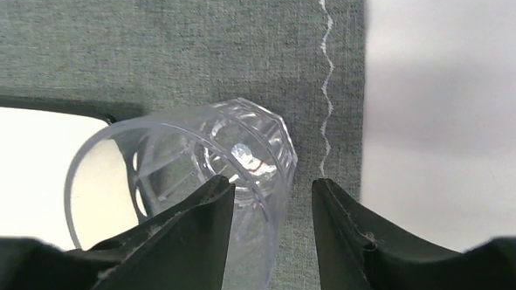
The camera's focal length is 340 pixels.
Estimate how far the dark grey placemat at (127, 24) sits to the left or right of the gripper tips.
84 mm left
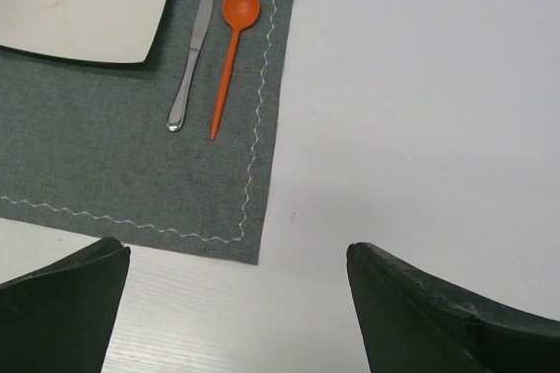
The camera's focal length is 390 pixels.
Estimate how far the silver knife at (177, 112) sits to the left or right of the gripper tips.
67 mm left
